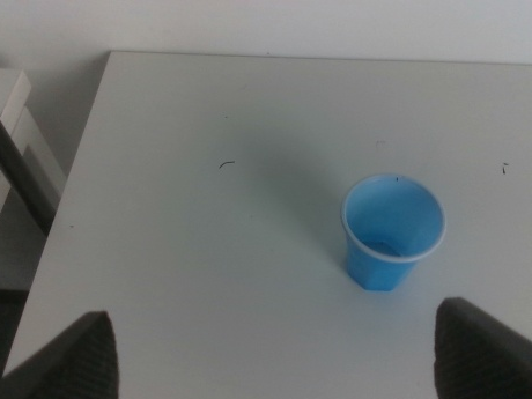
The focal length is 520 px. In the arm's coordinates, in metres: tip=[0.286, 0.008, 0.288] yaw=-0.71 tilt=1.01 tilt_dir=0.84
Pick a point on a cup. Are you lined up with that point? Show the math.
Cup: at (391, 231)
Where the gripper would land if lowered straight down: below the image
Error right in the image ≈ 0.101 m
Error up in the image ≈ 0.185 m
Image right, in the arm's axes = (cos(yaw), sin(yaw)) = (cos(-0.71), sin(-0.71)) = (0.758, -0.652)
Image up, in the arm's axes = (-sin(yaw), cos(yaw)) = (0.652, 0.758)
Move = error right × image right + error up × image up = 0.101 × (0.758, -0.652) + 0.185 × (0.652, 0.758) = (0.197, 0.074) m
Target = tip + move = (0.286, 0.008) + (0.197, 0.074) = (0.483, 0.082) m
Length of the move = √(0.197² + 0.074²) = 0.210 m
Lined up (within 0.02 m)? 0.210 ≥ 0.02, so no
